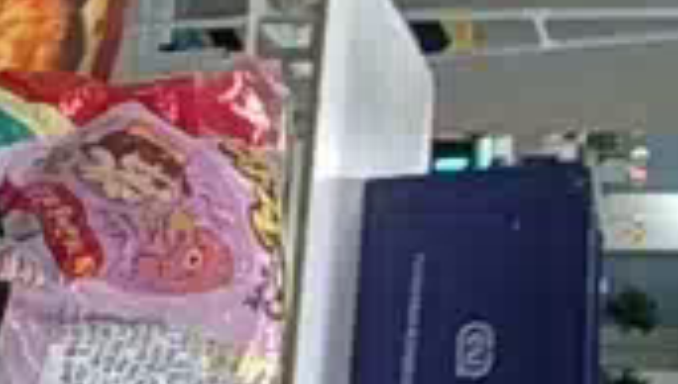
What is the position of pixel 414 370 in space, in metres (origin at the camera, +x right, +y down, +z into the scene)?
(0.102, 0.247, 1.179)

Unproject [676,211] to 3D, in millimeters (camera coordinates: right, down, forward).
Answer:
(3453, 220, 9042)

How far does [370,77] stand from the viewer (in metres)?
1.352

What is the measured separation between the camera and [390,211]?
126.4cm

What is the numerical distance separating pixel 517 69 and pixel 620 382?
25.248ft

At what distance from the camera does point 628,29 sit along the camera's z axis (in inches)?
81.03

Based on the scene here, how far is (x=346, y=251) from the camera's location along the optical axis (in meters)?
1.238

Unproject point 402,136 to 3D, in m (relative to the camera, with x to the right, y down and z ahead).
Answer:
(0.107, -0.093, 1.512)

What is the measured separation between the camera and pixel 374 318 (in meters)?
1.228

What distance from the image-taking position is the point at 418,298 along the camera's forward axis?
3.965 feet

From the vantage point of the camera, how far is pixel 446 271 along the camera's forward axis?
1.203 metres

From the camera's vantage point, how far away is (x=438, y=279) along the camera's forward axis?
120.5cm

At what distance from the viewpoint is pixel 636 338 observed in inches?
361.69
